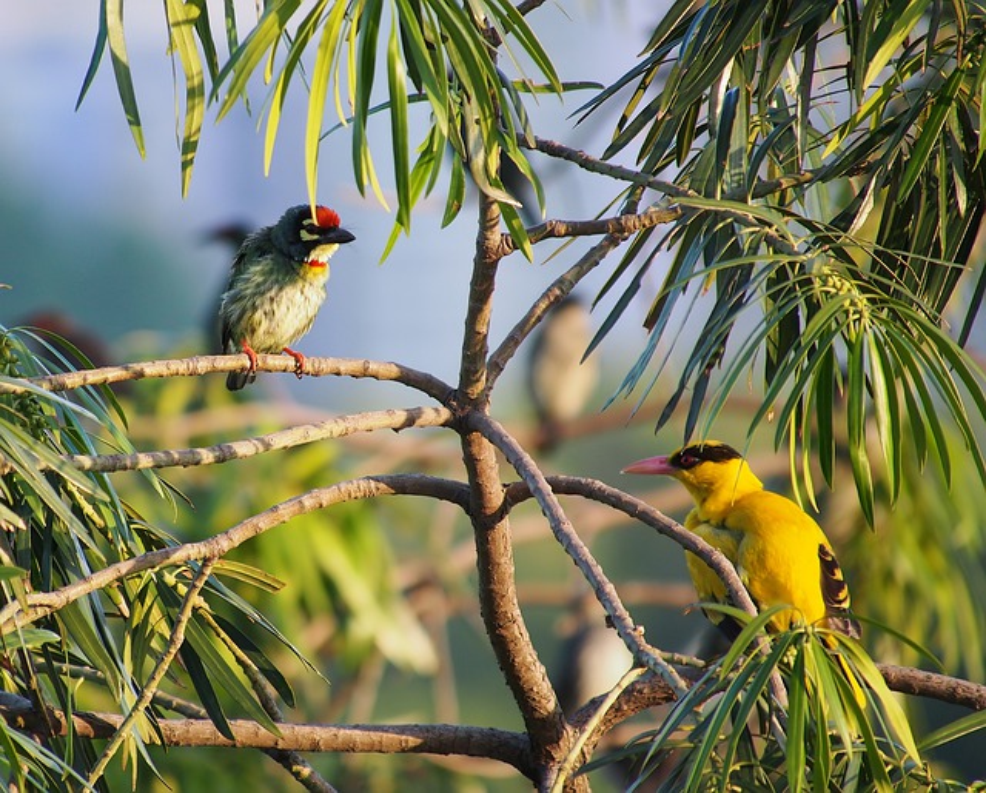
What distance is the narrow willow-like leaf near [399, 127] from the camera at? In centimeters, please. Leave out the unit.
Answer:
132.8
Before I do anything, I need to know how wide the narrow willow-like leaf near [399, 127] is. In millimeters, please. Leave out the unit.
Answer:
12
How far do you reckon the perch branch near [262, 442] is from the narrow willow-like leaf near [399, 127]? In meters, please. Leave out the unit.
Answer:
0.299
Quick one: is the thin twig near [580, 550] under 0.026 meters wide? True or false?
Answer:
true
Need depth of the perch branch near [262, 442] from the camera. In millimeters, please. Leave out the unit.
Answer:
1495
